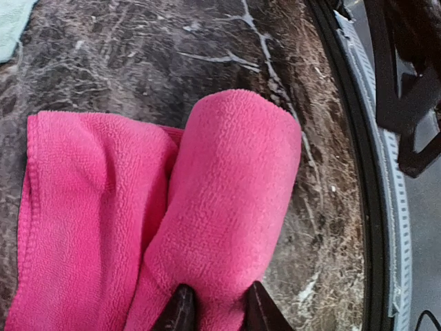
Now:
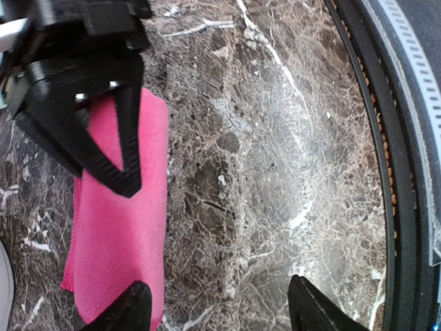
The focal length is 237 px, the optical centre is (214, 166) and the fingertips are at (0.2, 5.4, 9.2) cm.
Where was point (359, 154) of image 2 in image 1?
[351, 227]
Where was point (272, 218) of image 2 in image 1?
[286, 292]
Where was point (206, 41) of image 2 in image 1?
[231, 79]
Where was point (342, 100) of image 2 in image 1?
[343, 175]
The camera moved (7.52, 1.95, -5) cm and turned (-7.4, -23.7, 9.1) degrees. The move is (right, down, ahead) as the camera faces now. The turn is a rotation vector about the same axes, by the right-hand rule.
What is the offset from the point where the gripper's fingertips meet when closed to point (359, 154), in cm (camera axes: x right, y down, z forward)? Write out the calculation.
Match in image 1: (351, 227)
Lens distortion: too large to triangulate
Depth ≈ 17.4 cm
Right of the camera ≈ 12.2 cm
Down from the camera ≈ -1.0 cm
From the fingertips = (right, down, depth) − fingertips = (12.2, -1.0, 17.4) − (0.2, 5.4, 9.2) = (12.0, -6.4, 8.2) cm
Between the fingers? no
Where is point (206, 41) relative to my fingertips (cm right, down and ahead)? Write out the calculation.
Match in image 1: (231, 79)
Lens distortion: significant, but it mostly cancels in the depth
Without the rotation = (231, 79) rotated by (7.4, 23.7, -9.1) degrees = (323, 19)
Disparity in x = 323 − 206 = 117 px
Pixels from centre = 323 − 214 = 109 px
Depth = (focal length × move right − pixels from centre × move ahead) ÷ disparity = (237 × 7.52 − 109 × (-5)) ÷ 117 = (1782.24 − (-545)) ÷ 117 = 2327.24 ÷ 117 = 19.9 cm
Right of the camera ≈ -0.8 cm
Down from the camera ≈ -11.6 cm
From the fingertips = (right, down, depth) − fingertips = (-0.8, -11.6, 19.9) − (0.2, 5.4, 9.2) = (-1.0, -17.0, 10.7) cm
Between the fingers? no
